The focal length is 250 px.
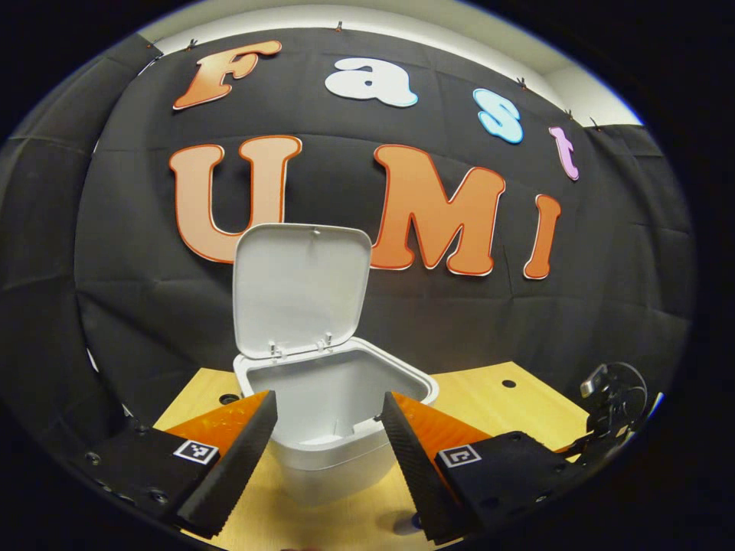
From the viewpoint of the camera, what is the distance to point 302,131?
0.44m

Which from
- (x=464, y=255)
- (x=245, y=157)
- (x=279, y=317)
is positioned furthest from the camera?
(x=464, y=255)

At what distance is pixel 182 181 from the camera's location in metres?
0.40

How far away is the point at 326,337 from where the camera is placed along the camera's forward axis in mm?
380

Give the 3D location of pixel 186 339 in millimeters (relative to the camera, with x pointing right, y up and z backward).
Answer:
(-491, -200, -519)

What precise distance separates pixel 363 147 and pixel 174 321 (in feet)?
2.22

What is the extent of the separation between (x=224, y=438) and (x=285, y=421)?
37.4 centimetres

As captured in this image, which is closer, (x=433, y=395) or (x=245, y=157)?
(x=433, y=395)

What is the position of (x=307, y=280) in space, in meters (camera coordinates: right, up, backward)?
(-0.082, -0.008, -0.331)

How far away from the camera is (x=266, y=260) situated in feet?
0.93

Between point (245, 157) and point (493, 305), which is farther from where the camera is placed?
point (493, 305)

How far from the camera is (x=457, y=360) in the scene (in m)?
0.72

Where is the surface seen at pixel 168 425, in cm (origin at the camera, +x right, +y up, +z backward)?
(-44.1, -39.8, -31.9)

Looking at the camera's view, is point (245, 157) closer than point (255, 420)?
No

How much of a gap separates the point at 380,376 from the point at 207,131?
693mm

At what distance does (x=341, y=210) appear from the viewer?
1.646ft

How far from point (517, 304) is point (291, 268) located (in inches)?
28.94

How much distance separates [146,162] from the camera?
1.157 ft

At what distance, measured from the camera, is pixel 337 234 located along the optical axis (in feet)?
1.10

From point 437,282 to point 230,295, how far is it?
512 mm

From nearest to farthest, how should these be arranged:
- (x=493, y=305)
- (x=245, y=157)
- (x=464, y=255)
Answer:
(x=245, y=157) < (x=464, y=255) < (x=493, y=305)

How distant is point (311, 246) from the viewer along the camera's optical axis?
12.47 inches

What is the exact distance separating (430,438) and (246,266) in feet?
0.88
